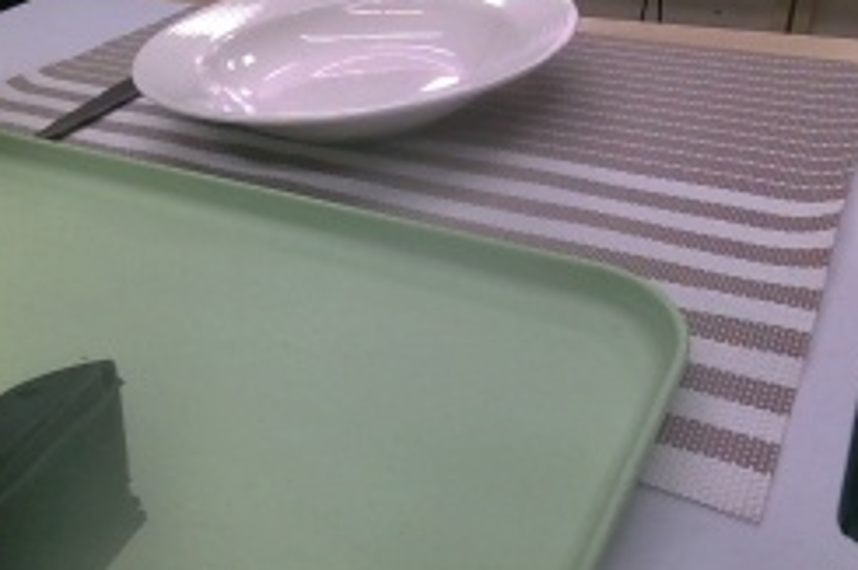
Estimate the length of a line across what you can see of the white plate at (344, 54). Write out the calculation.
Actual span ≈ 19.7 cm
Edges: (134, 78), (573, 30)
Span in pixels = sqrt((573 - 134)^2 + (78 - 30)^2) = 442 px
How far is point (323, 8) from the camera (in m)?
0.425
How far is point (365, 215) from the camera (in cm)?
26.4
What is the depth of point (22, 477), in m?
0.069
